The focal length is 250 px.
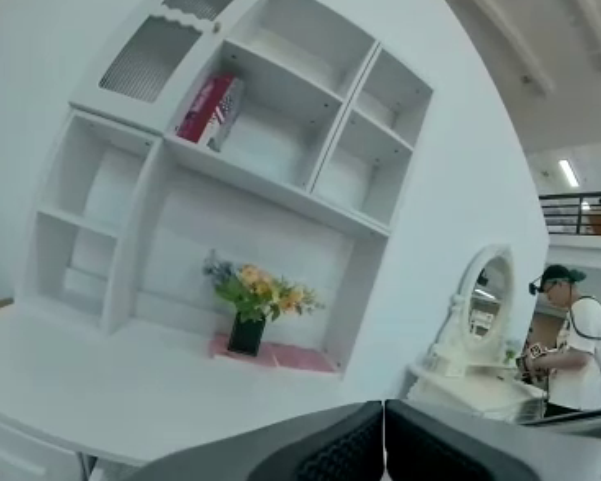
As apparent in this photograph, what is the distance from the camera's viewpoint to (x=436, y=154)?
1110 mm

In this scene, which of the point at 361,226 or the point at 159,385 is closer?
the point at 159,385

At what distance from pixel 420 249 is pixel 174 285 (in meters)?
1.032

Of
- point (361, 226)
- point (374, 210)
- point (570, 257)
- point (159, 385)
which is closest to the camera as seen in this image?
point (159, 385)

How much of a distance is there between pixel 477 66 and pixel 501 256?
131.7 centimetres

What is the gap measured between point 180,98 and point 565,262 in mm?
4550

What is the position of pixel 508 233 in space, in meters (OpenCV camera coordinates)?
(1.419, -0.109, 1.336)

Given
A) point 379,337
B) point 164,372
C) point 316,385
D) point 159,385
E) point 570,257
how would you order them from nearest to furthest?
1. point 159,385
2. point 164,372
3. point 316,385
4. point 379,337
5. point 570,257

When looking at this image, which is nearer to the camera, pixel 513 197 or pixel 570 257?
pixel 513 197

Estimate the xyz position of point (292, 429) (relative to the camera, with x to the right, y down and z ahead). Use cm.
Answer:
(-0.7, 6.6, 7.4)

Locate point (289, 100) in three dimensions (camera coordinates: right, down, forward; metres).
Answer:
(-0.057, -0.474, 0.829)

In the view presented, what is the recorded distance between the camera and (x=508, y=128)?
1.341 metres

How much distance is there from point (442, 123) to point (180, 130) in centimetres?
118.1

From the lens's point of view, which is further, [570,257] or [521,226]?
[570,257]

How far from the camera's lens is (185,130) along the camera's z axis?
0.698 metres

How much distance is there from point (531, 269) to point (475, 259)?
926mm

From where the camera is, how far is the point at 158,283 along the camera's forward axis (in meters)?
0.823

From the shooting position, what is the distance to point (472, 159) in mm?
1199

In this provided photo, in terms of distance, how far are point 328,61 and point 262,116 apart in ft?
1.219

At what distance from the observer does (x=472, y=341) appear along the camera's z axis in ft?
3.749

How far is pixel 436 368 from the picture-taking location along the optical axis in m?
1.017

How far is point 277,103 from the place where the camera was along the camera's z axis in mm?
869

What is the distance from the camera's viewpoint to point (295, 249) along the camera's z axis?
0.940m
